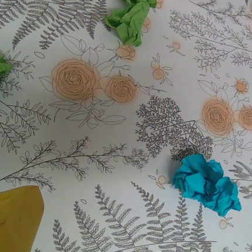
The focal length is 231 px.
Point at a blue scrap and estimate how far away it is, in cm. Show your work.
Location: (206, 184)
Edges: (179, 168), (239, 199)
Span in the image = sqrt((239 - 179)**2 + (199 - 168)**2) = 68 px
Physical span ~ 5.6 cm
Depth = focal length * physical span / span in the image = 231 * 5.6 / 68 = 19.0 cm
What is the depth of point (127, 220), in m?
0.185
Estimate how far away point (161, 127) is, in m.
0.218
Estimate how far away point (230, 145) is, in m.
0.240
